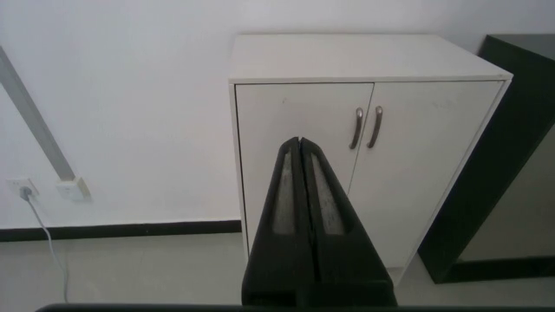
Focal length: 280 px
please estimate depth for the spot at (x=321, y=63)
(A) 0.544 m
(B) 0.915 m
A
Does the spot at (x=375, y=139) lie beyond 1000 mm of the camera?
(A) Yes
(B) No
B
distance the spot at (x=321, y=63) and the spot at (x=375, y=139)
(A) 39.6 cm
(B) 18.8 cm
B
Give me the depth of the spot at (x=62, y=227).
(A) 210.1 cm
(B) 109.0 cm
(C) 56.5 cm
B
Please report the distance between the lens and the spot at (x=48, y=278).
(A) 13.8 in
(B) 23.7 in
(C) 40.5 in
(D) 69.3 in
C
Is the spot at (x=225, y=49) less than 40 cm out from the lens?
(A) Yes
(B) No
B
